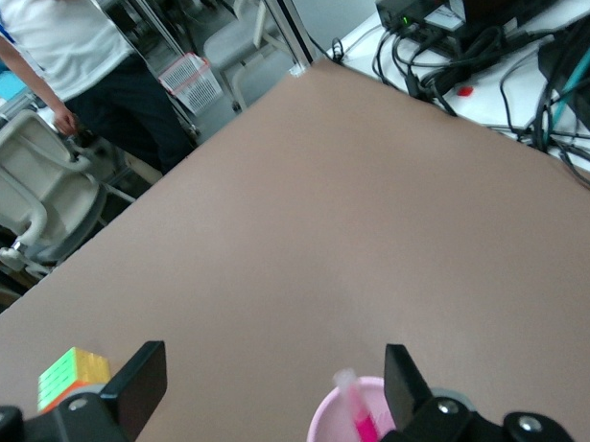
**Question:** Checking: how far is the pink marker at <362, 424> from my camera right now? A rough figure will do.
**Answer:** 27 cm

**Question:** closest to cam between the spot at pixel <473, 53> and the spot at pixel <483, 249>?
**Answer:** The spot at pixel <483, 249>

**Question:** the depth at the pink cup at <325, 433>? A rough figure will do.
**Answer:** 28 cm

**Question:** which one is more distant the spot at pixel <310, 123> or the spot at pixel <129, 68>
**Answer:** The spot at pixel <129, 68>

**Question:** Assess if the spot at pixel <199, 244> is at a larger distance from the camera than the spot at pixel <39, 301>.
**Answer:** No

